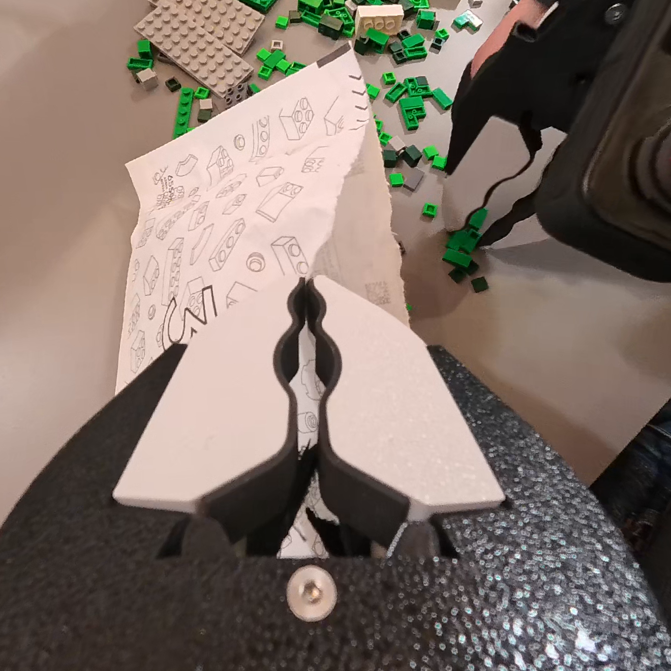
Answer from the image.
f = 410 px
For this image, determine the depth of point (45, 17). Answer in meters. -> 0.258 m
Say the depth of point (255, 59). Answer in meters. -> 0.275 m
How far from the camera would you say point (161, 332) is? Answer in meters. -> 0.173 m
Could you tell me how far apart point (45, 17) and point (255, 59) really are? Answer in meters. -> 0.149 m
the camera and point (21, 278) less than 0.1 m apart? Write 1 for yes and 0 for no. -> 0
